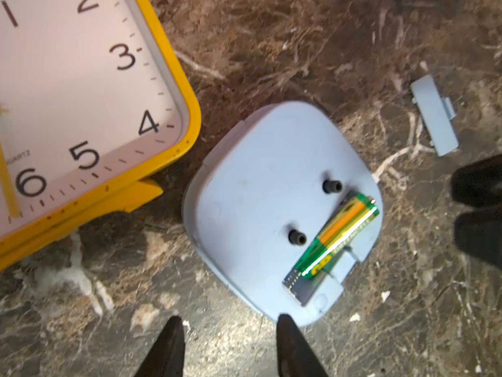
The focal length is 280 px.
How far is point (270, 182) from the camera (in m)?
0.130
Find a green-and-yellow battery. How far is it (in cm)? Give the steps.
Pixel: (359, 210)
Edges: (292, 293), (369, 197)
Apparent span = sqrt((369 - 292)**2 + (293 - 197)**2) = 123 px
Actual span ~ 5.8 cm
Distance from the camera = focal length * actual span / apparent span = 280 * 5.8 / 123 = 13.2 cm
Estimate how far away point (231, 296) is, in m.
0.162
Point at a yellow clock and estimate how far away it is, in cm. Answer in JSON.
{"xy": [20, 101], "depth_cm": 10.9}
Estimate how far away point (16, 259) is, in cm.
9.8
